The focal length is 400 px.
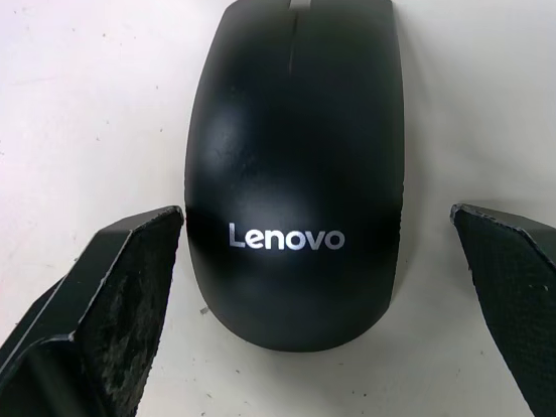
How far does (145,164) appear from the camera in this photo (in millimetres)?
121

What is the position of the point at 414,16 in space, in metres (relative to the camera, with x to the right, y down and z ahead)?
(0.044, -0.062, 0.125)

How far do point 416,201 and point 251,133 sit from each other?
4.9 centimetres

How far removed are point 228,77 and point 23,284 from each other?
0.085 m

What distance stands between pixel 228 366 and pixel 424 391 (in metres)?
0.048

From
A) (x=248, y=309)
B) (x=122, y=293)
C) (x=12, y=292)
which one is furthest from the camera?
(x=12, y=292)

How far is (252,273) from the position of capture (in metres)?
0.088

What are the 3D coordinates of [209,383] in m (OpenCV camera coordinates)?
(-0.017, 0.044, 0.101)

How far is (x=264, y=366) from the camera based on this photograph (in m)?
0.101

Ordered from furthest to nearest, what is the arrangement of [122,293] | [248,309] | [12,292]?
1. [12,292]
2. [248,309]
3. [122,293]

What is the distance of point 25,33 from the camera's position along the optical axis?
14.4 cm

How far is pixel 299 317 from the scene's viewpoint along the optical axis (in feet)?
0.291

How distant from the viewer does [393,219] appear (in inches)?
3.54

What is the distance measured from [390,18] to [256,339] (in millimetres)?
96

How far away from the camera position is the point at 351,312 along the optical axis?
90mm

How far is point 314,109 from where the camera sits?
0.091m

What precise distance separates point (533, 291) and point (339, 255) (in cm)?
3.6

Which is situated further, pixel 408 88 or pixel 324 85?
pixel 408 88

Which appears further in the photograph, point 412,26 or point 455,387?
point 412,26

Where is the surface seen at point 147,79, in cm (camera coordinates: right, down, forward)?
(-4.4, -4.3, 13.0)

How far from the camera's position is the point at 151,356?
0.082 m

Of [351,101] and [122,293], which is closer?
[122,293]

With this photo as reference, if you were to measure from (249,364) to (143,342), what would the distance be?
0.035 metres
